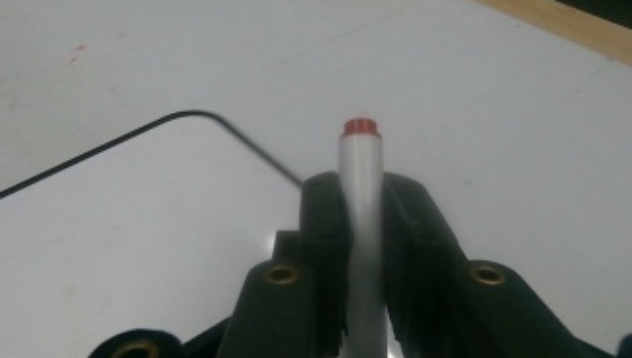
between pixel 556,169 and the grey marker seen at 364,257 which is further from camera
pixel 556,169
Looking at this photo, would you say pixel 10,34 is nearer to the camera than pixel 623,53?
yes
From where this photo was taken, how far away is pixel 372,237?
9 cm
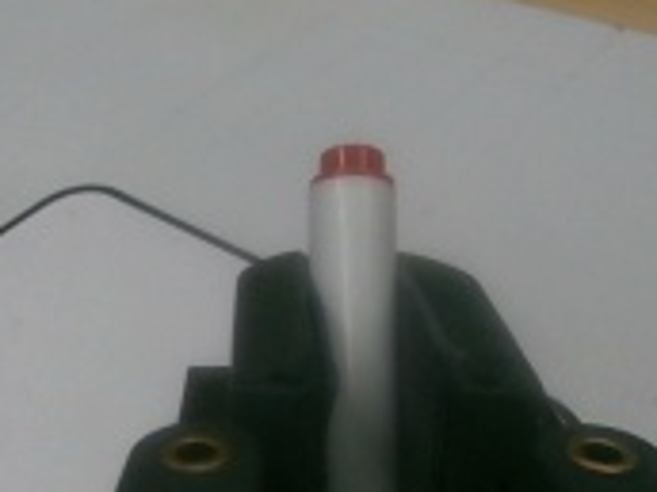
between pixel 250,120 and pixel 349,200 which is further from camera
pixel 250,120
Looking at this photo, would you say pixel 639,169 is nearer to the camera than pixel 399,322?
no
From where this photo was taken, how far away is pixel 208,448?
7 cm
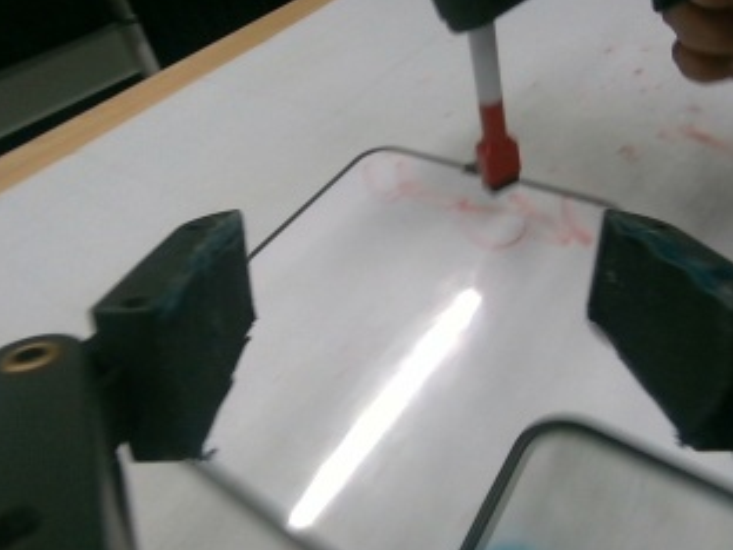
between pixel 332,146 and pixel 398,388 which is further from camera
pixel 332,146
Looking at this photo, would you say pixel 135,410 is nearer to the camera than the marker seen at 492,106?
yes
From where this photo was taken, how far away is pixel 109,17?
137 cm
